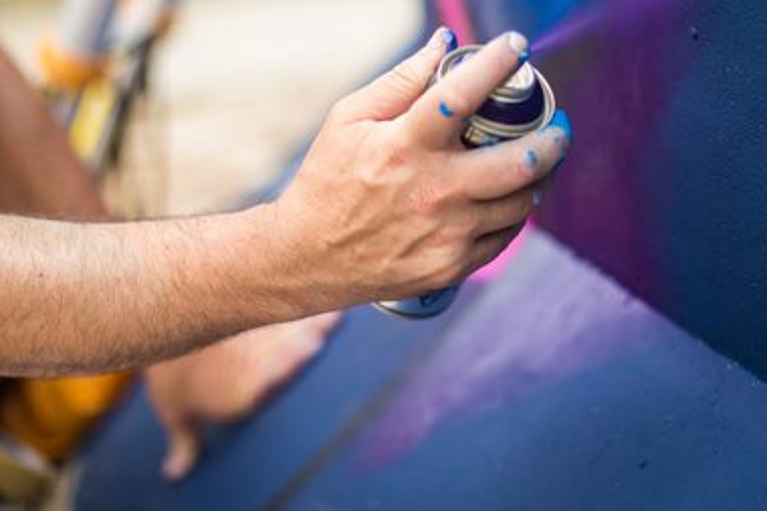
(1) How wide is the aerosol spray can, for grasping purposes in centimetres? Answer in a sentence.
Solution: I'd estimate 7.2 centimeters.
(2) Tell me the distance between the camera and the aerosol spray can. Use centimetres. Answer in a sentence.
Solution: That's 100.4 centimeters.
